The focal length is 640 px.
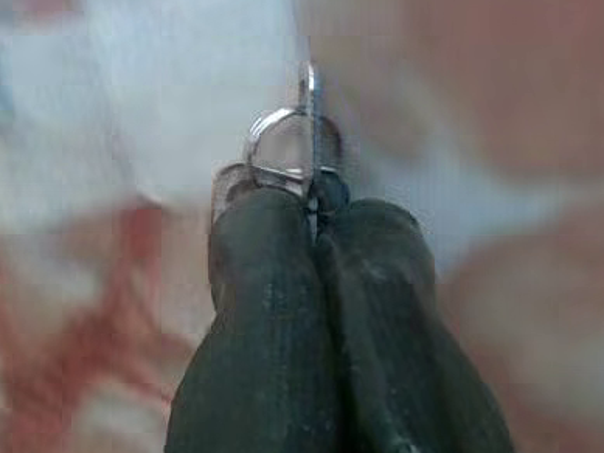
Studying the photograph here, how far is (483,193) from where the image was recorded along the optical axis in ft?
0.366

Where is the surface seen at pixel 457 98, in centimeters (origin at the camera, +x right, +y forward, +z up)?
(2.5, 10.5, 2.1)

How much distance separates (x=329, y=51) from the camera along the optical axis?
101mm

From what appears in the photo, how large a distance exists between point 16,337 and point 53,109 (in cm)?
4.8

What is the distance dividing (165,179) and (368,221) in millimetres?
36

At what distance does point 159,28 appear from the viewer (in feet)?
0.324

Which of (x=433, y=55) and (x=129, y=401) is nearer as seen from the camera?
(x=433, y=55)

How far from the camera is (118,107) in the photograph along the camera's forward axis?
0.103 m

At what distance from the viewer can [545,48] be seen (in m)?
0.103

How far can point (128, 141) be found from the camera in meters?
0.106

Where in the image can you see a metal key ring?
(292, 138)

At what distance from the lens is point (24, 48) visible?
0.324ft

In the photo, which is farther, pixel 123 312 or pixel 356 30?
pixel 123 312

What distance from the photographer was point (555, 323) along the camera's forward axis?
0.123 meters

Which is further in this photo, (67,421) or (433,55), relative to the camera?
(67,421)

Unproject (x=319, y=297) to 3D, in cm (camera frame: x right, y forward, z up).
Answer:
(0.2, 8.2, -0.9)

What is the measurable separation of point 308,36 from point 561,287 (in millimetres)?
66

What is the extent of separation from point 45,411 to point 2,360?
0.015m
